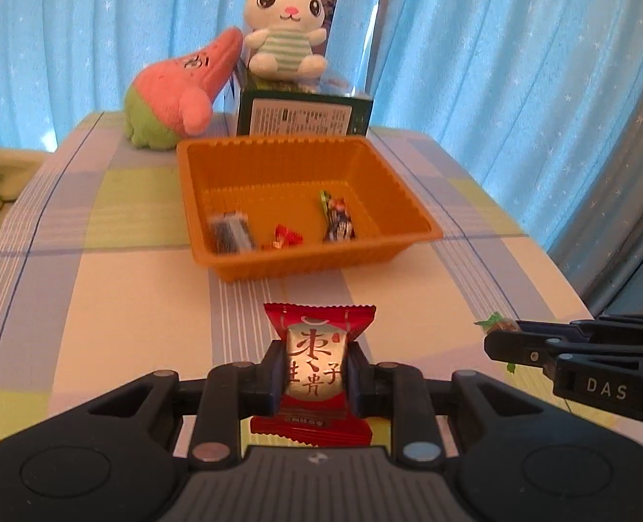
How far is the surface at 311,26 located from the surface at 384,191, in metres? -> 0.266 m
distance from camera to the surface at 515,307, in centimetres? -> 41.7 cm
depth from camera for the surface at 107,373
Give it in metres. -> 0.251 m
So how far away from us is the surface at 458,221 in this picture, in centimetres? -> 53.5 cm
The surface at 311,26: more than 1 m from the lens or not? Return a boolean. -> false
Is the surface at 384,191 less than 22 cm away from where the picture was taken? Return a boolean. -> false
